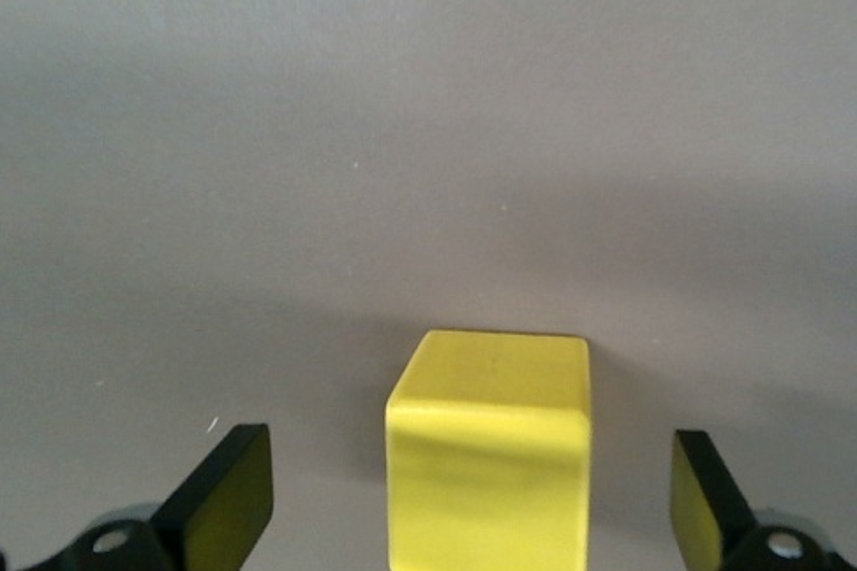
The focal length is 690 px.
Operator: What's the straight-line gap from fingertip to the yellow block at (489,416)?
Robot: 0.3 in
